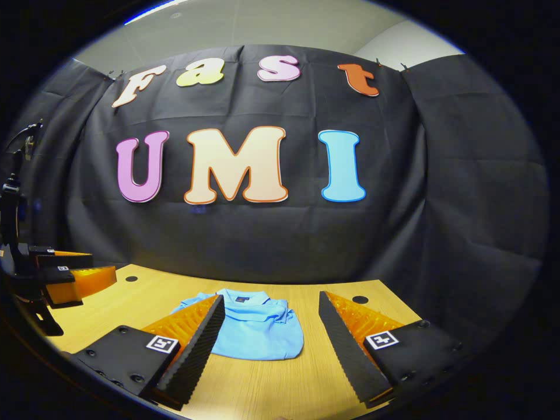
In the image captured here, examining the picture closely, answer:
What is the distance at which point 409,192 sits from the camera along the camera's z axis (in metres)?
0.649

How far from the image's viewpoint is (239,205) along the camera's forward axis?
23.61 inches

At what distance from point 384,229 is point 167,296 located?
832 millimetres

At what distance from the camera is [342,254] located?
642mm

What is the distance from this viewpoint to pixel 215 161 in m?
0.584

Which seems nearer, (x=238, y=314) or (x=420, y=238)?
(x=238, y=314)

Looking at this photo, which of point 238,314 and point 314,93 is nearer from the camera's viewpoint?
point 238,314

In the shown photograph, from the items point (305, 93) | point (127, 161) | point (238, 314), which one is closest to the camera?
point (238, 314)

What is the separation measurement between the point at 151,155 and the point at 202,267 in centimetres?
50.7

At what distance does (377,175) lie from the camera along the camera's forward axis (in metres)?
0.636

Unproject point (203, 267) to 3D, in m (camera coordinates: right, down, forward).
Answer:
(-0.283, 0.243, 0.624)

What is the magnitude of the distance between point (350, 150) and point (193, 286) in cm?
80.0

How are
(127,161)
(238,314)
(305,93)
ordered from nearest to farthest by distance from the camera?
1. (238,314)
2. (127,161)
3. (305,93)

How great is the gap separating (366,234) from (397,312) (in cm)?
34.9

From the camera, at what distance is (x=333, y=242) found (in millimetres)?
633

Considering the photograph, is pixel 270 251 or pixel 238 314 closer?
pixel 238 314

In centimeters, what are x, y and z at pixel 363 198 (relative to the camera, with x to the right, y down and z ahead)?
(30.2, -5.0, 62.8)

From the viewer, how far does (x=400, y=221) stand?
2.148 ft

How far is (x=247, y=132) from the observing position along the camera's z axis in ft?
2.003

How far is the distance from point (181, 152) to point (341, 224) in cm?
63.8

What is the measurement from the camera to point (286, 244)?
62.2cm

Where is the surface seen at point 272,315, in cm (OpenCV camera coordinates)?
(-1.7, 31.8, 42.4)

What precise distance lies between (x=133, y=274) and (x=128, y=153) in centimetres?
54.4
